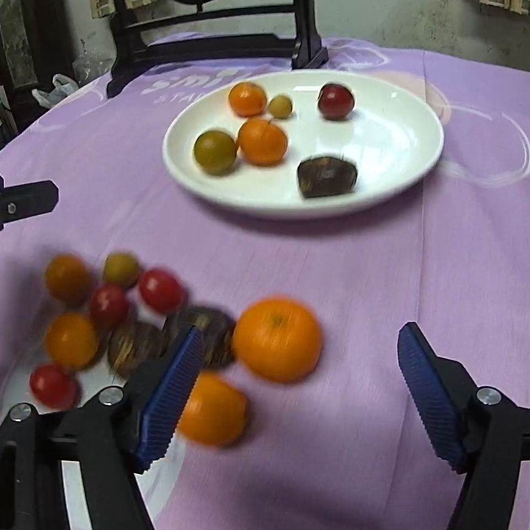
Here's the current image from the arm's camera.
width of the orange seen at (276, 338)	4 centimeters
the dark purple wrinkled fruit seen at (322, 176) camera range	24 centimeters
the orange seen at (276, 338) depth estimate	15 centimeters
the white plate seen at (393, 134) depth from viewpoint	31 centimeters
